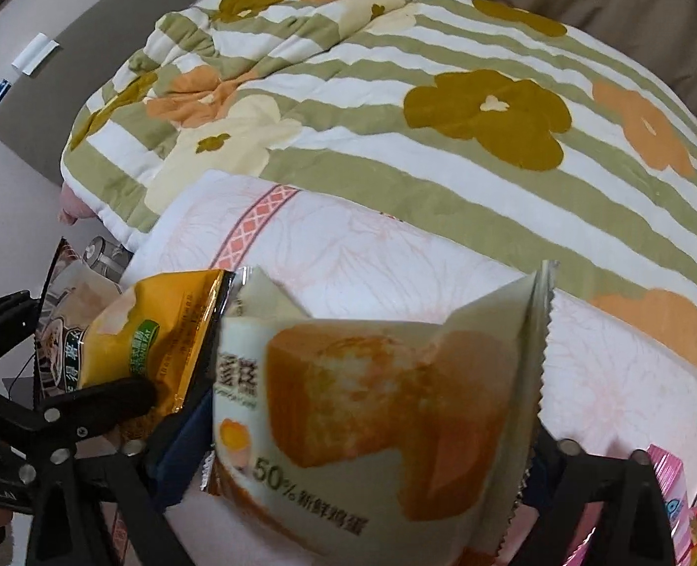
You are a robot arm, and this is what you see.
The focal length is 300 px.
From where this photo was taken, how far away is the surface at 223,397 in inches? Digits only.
3.3
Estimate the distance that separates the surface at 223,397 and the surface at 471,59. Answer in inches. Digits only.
25.4
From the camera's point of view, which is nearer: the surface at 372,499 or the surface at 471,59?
surface at 372,499
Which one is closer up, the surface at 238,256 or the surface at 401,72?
surface at 238,256
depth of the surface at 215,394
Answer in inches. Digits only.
3.3
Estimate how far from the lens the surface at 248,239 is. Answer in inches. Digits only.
5.9
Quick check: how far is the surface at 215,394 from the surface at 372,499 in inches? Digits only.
2.3
